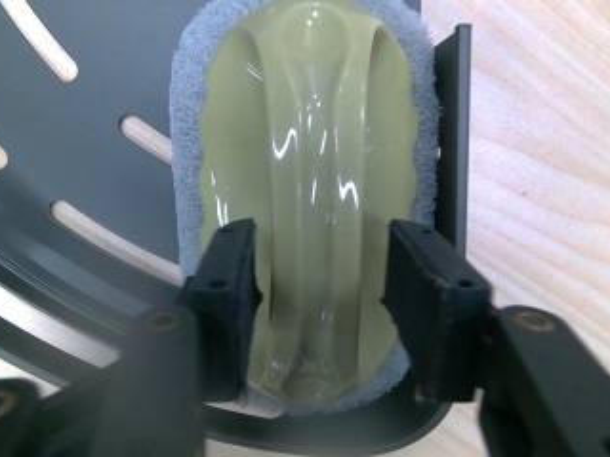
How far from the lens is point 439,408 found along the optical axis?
12.3 centimetres

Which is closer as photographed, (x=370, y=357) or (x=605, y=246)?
(x=370, y=357)

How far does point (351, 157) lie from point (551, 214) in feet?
0.353

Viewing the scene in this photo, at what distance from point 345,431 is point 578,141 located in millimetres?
131

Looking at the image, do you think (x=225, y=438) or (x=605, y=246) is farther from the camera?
(x=605, y=246)

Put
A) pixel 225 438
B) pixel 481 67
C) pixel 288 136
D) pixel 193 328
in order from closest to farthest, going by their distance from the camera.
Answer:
pixel 193 328
pixel 288 136
pixel 225 438
pixel 481 67

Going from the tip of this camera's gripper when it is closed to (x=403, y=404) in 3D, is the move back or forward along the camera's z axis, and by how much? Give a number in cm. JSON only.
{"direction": "forward", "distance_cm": 2.1}

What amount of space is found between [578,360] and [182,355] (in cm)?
5.7

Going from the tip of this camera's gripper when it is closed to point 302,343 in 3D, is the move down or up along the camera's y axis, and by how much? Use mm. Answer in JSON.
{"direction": "down", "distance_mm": 21}

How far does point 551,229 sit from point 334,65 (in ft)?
0.386

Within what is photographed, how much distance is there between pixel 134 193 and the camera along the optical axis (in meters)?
0.147

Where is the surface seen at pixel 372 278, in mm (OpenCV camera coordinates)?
(17, 13, 105)

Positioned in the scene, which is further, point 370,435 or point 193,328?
point 370,435

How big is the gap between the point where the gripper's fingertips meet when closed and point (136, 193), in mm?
76

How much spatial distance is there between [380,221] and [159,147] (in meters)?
0.086

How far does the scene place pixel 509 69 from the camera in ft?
0.484

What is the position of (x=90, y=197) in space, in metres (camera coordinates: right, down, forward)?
(-0.078, -0.011, 0.146)

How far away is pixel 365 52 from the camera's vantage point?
92 millimetres

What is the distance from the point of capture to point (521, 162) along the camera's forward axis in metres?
0.155

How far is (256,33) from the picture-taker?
0.303 ft

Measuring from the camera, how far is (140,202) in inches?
5.82

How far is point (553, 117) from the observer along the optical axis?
15.2 centimetres

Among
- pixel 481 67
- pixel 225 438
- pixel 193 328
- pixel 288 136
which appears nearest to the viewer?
pixel 193 328

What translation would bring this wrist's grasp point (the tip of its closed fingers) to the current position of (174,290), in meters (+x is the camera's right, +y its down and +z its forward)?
(-0.053, 0.017, 0.042)

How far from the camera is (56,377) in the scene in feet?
0.384

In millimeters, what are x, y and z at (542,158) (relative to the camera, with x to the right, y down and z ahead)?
(87, -26, 155)

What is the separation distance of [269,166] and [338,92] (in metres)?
0.022
